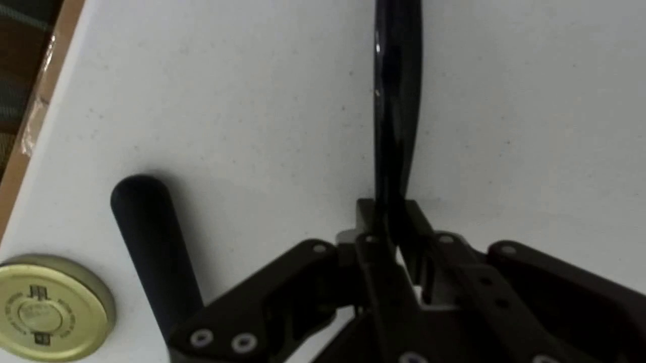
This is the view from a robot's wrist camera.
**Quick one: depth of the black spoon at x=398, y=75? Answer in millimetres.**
146mm

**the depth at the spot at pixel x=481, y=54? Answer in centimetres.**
15.6cm

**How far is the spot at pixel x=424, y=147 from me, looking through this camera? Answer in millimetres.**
171mm

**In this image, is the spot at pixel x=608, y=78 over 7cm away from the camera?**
Yes

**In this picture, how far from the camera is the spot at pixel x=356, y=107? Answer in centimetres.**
16.2cm

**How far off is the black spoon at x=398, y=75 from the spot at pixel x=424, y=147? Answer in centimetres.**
4.0cm

